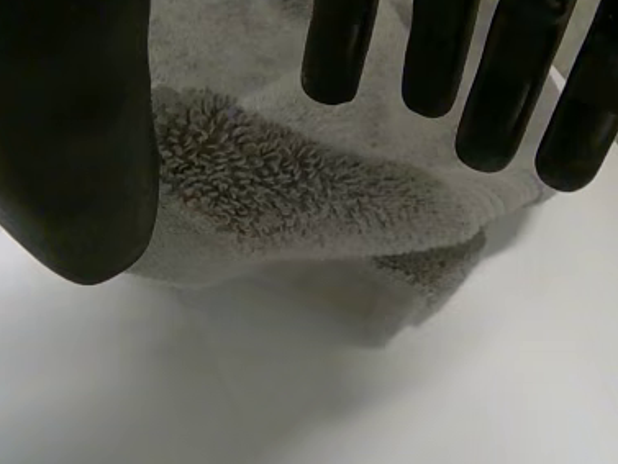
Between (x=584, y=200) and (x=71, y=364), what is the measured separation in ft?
1.36

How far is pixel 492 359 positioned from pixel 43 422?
7.97 inches

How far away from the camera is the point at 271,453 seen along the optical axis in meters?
0.22

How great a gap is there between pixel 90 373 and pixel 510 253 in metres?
0.26

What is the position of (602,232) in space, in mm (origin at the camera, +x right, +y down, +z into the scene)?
(224, 0, 478)

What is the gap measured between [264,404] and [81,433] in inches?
2.50

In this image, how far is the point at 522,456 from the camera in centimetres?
27.6

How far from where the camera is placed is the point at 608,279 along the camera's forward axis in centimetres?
43.5

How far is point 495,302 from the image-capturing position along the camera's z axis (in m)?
0.34

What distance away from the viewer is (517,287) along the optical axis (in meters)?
0.36

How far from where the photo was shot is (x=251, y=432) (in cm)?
22.2

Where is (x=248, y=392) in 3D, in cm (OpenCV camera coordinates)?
(-2.1, 5.7, 23.1)

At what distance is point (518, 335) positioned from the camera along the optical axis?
0.33m

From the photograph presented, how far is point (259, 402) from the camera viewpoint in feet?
0.76

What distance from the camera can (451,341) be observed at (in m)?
0.30

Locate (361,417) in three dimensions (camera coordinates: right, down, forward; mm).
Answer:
(20, 71, 248)
